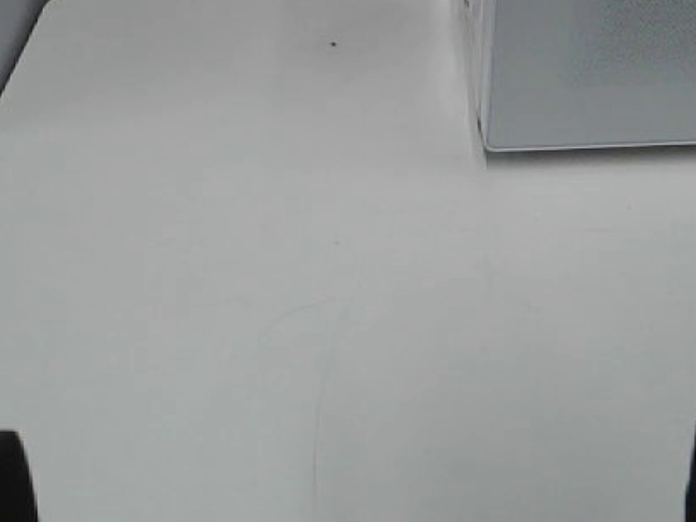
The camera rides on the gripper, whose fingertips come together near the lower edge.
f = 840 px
**The white box-shaped microwave seen at [618, 33], left or right of the fingertips, and how much? In centimetres, please. Reply in plain English.**
The arm's lateral step to align the jaws with the white box-shaped microwave seen at [618, 33] is 14.3 cm right.

**How far forward along the gripper's axis does the white box-shaped microwave seen at [618, 33] sit relative to the gripper's fingertips? In centimetres, please. Reply in plain English.**
In the pointing direction, the distance still to close between the jaws and the white box-shaped microwave seen at [618, 33] is 37.3 cm.

**Gripper-frame vertical error to the white box-shaped microwave seen at [618, 33]? In centimetres, please. Reply in plain English.**
In the wrist view, the vertical jog that puts the tool tip in line with the white box-shaped microwave seen at [618, 33] is 4.2 cm up.

